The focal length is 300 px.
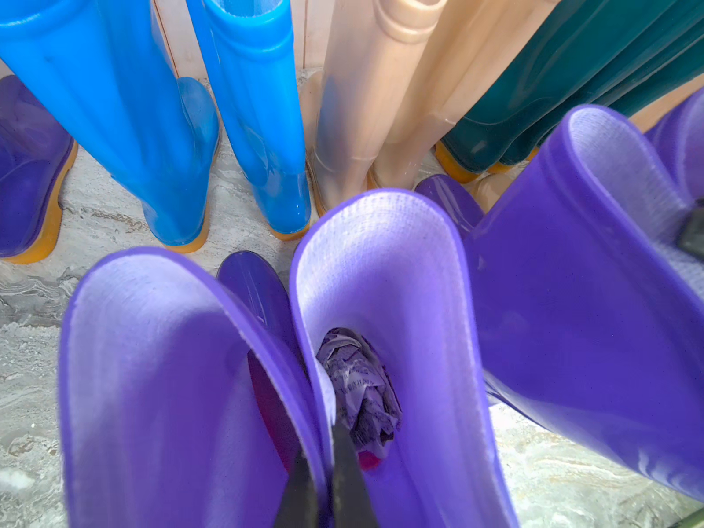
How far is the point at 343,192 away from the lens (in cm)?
32.7

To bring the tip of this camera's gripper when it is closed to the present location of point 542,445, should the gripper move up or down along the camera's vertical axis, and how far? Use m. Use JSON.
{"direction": "down", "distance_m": 0.145}

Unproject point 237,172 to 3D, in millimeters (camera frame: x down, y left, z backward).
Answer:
(-119, 161, -400)

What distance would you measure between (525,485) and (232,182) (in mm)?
490

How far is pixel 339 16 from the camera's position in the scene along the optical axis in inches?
8.60

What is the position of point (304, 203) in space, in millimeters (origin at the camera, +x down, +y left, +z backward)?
(-61, 53, -317)

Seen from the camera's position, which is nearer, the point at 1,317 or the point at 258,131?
the point at 258,131

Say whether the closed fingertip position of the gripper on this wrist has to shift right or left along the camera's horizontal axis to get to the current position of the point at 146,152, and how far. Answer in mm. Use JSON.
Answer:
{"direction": "left", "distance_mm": 145}

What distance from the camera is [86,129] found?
6.40 inches

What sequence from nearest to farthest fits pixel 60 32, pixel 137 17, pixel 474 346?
pixel 474 346 → pixel 60 32 → pixel 137 17

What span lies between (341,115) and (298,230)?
15.1 centimetres

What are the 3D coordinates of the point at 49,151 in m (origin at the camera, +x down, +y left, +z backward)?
(-0.127, 0.362, -0.322)

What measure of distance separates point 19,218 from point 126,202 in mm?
101

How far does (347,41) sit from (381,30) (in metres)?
0.052

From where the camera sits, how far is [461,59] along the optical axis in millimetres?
252

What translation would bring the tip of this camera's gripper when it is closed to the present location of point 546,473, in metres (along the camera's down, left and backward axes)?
(0.169, -0.225, -0.255)

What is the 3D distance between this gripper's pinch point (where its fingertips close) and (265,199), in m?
0.259

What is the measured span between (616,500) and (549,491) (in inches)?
3.25

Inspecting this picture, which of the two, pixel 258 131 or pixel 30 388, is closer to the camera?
pixel 258 131

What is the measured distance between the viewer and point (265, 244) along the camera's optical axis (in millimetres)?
371

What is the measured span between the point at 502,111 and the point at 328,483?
416 mm

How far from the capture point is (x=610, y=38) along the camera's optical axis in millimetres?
283

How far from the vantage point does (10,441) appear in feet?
0.817

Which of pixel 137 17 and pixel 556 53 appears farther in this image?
pixel 556 53

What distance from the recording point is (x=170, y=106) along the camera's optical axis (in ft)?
0.816

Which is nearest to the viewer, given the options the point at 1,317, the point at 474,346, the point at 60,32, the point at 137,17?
the point at 474,346

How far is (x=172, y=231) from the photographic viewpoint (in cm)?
29.9
